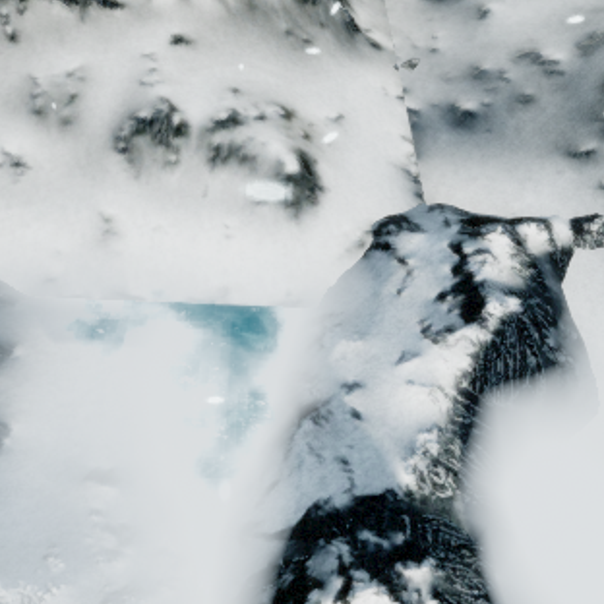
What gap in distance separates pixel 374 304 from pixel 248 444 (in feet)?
3.33

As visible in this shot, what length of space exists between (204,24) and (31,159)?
1.61 meters

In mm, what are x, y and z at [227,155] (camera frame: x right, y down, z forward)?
(-464, -923, 3776)

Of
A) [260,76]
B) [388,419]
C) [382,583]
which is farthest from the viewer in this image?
[260,76]

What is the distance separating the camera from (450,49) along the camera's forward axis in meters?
5.00

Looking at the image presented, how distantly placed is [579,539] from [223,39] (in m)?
3.77

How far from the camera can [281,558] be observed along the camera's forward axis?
2478 mm

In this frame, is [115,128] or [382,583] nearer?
[382,583]

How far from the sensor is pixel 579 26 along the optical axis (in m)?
4.83

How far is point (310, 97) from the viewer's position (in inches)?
170

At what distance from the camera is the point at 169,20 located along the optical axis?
4244 millimetres

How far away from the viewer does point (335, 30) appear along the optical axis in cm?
474

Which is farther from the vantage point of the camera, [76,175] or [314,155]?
[314,155]

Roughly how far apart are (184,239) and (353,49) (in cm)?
231

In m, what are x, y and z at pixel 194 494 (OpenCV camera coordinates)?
(-0.48, 0.85, 2.89)

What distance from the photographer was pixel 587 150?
4.24 meters

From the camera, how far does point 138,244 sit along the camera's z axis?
3.59 meters

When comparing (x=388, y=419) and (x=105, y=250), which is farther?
(x=105, y=250)

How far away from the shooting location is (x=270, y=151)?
3.81 metres

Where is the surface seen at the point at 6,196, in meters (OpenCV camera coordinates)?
(-1.74, -0.64, 3.61)

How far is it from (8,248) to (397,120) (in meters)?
2.81

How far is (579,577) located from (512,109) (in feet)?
10.3

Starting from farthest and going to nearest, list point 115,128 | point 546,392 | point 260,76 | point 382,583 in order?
point 260,76, point 115,128, point 546,392, point 382,583
